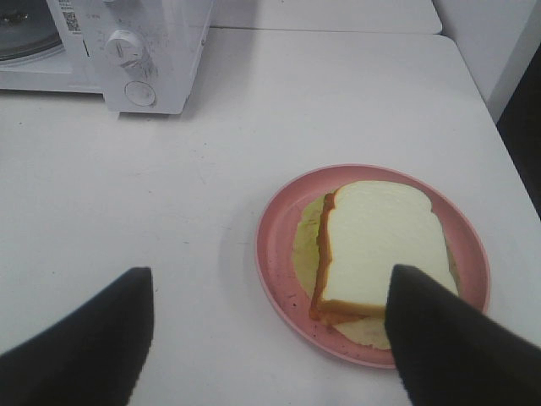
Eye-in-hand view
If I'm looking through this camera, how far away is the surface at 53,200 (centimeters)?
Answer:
45.7 cm
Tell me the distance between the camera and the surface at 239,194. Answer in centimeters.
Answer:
46.4 cm
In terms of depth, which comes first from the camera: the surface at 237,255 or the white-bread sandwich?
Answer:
The white-bread sandwich
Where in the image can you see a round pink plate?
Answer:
275,255
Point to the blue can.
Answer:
No blue can in view
